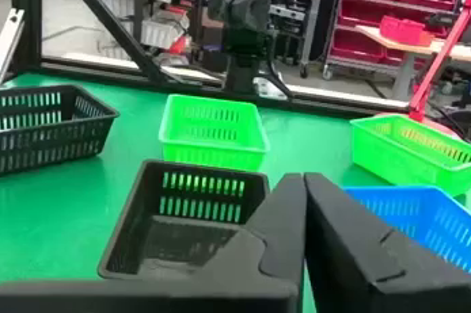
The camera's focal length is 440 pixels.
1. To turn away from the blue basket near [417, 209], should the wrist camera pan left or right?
left
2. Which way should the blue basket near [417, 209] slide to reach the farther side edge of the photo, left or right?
left
